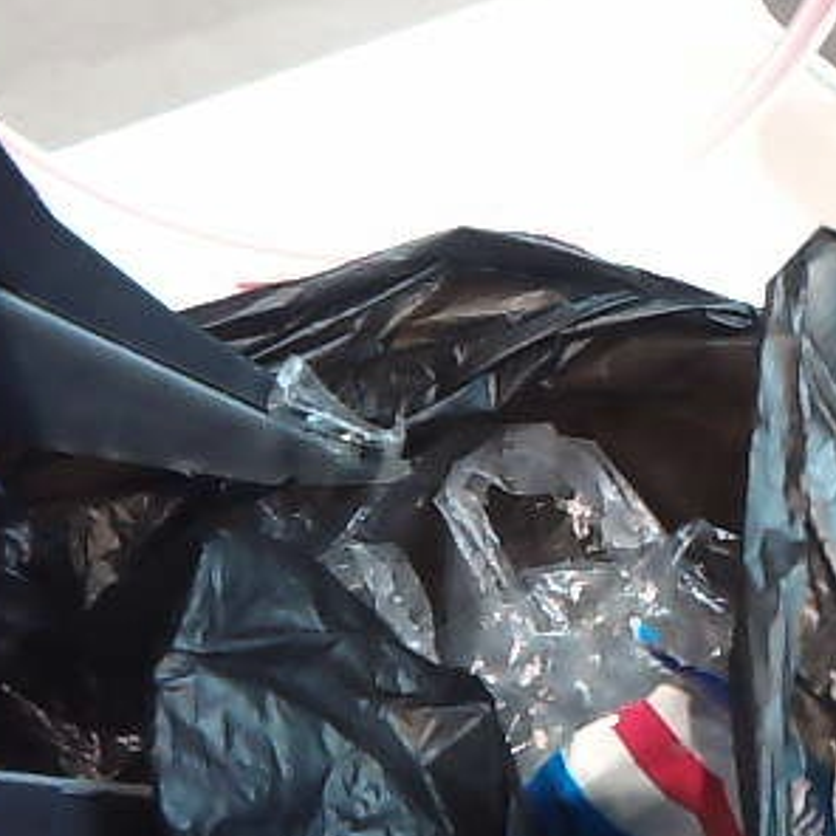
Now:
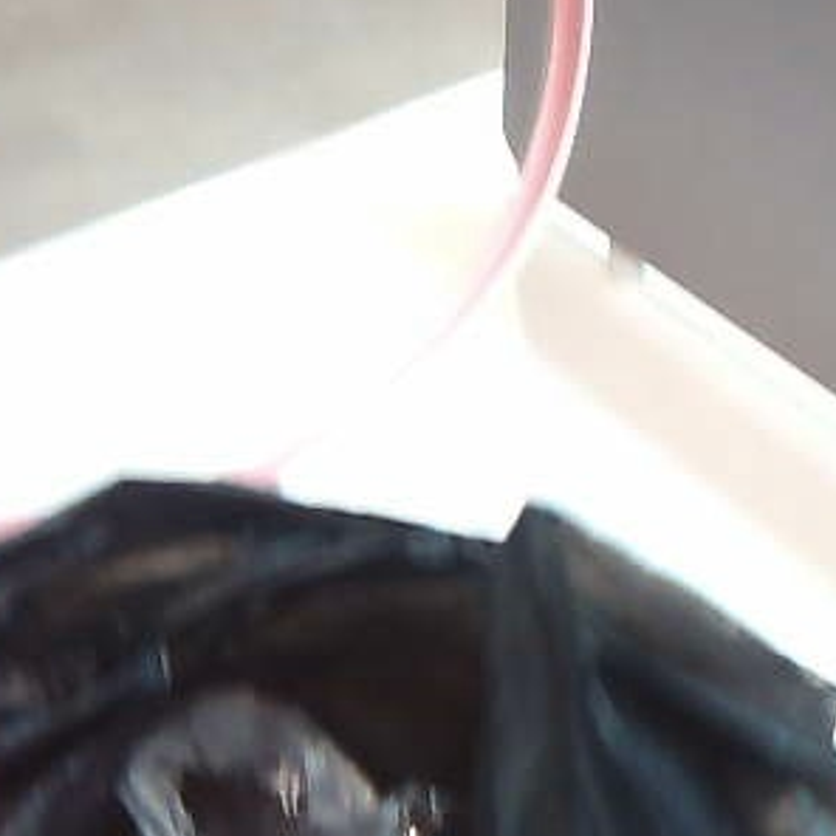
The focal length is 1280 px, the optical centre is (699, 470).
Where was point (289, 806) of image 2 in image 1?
[581, 532]
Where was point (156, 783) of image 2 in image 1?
[468, 499]
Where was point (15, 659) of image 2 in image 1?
[367, 371]
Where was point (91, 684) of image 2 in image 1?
[429, 399]
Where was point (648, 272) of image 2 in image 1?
out of view
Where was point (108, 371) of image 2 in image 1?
[373, 181]
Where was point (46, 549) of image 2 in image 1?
[395, 276]
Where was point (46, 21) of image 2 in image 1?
out of view
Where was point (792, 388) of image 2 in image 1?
out of view
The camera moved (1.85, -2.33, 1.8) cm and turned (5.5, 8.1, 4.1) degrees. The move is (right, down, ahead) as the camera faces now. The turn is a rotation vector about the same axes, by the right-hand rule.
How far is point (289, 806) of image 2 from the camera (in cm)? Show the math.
Match in image 1: (581, 532)
Lens distortion: small
Corrected for the turn = (581, 532) rotated by (-5.5, -8.1, -4.1) degrees = (402, 674)
Shift in y = 674 - 806 = -132 px
Pixels from centre = 674 - 470 = 204 px
Depth = (focal length × move down - pixels from centre × move ahead) / shift = (1280 × (-2.33) - 204 × 1.8) / (-132) = (-2982.4 - 367.2) / (-132) = -3349.6 / (-132) = 25.4 cm
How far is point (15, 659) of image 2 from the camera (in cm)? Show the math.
Match in image 1: (367, 371)
Lens distortion: small
Corrected for the turn = (367, 371) rotated by (-5.5, -8.1, -4.1) degrees = (164, 524)
Shift in x = 164 - 15 = 149 px
Pixels from centre = 164 - 699 = -535 px
Depth = (focal length × move right - pixels from centre × move ahead) / shift = (1280 × 1.85 - (-535) × 1.8) / 149 = (2368 - (-963)) / 149 = 3331 / 149 = 22.4 cm
